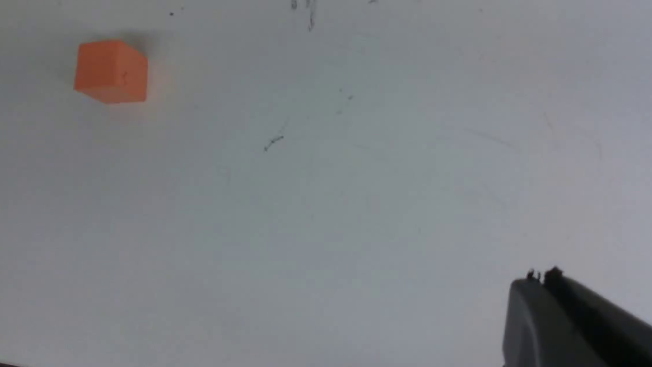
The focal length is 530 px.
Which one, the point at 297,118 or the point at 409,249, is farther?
the point at 297,118

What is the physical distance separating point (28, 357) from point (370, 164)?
296mm

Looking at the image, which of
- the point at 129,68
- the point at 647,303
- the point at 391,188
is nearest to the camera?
the point at 647,303

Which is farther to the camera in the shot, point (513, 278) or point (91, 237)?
point (91, 237)

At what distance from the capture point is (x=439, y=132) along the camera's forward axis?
0.339 meters

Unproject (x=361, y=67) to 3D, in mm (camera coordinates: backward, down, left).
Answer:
(-363, -80, -24)

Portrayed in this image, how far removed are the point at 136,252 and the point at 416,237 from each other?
205mm

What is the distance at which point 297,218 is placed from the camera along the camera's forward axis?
35.6 centimetres

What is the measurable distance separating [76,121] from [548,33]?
0.353m

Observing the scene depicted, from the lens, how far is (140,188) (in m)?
0.398

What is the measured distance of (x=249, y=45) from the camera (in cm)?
39.1

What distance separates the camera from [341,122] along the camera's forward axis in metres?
0.360

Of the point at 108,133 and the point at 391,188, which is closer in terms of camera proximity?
the point at 391,188

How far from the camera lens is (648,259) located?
0.288 m

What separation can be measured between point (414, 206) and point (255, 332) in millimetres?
134

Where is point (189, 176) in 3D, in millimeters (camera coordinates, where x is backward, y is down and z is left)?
(-387, -5, 99)

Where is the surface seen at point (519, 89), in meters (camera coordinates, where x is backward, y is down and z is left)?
(-0.329, -0.059, -0.121)

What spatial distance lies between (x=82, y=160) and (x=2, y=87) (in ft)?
0.366

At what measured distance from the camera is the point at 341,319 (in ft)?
1.098

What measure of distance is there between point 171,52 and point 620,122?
1.037ft

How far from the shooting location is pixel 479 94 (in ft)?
1.103

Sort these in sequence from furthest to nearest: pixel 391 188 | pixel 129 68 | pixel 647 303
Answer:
pixel 129 68, pixel 391 188, pixel 647 303

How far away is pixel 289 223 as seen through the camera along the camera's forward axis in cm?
35.8
